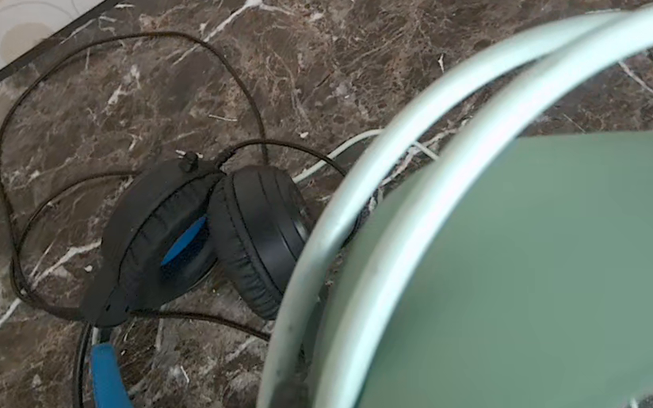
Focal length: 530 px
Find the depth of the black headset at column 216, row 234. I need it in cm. 34 cm from the camera.
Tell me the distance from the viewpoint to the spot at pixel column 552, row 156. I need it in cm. 9 cm from the camera.
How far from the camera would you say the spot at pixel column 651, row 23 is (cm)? That's 8 cm.
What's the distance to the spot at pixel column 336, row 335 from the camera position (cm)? Depth: 8 cm.
